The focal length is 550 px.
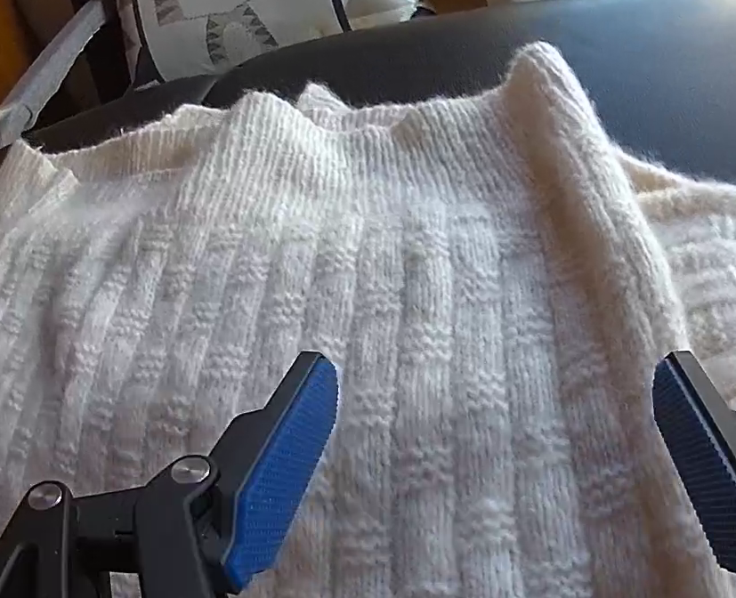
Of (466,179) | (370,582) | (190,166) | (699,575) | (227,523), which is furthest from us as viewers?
(190,166)

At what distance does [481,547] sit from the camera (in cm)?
13.0

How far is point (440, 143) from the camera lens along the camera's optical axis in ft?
0.729

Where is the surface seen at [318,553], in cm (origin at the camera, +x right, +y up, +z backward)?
(-1.6, -6.9, -13.7)

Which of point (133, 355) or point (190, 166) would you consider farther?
point (190, 166)

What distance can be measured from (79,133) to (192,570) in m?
0.464

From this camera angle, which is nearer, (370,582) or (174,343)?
(370,582)

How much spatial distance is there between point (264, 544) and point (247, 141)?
0.192 m

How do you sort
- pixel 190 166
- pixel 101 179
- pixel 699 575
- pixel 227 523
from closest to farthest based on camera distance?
pixel 227 523, pixel 699 575, pixel 190 166, pixel 101 179

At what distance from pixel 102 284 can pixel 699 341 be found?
0.222m

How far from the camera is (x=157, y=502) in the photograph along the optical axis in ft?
0.255

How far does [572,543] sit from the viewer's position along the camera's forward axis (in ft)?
0.402

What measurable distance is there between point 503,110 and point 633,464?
6.24 inches

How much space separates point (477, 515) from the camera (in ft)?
0.447

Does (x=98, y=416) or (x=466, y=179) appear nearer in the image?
(x=98, y=416)

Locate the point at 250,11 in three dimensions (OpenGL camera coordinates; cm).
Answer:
(-18.7, 39.8, -69.6)

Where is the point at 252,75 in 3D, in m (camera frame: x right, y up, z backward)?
(-0.092, 0.160, -0.377)

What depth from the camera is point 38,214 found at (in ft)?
0.924

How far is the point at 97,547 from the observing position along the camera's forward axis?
0.076 m

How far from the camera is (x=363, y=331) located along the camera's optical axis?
0.577 feet

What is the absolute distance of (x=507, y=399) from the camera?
0.154 m

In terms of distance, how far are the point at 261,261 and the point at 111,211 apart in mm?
111

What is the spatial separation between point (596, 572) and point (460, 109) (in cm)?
19.2
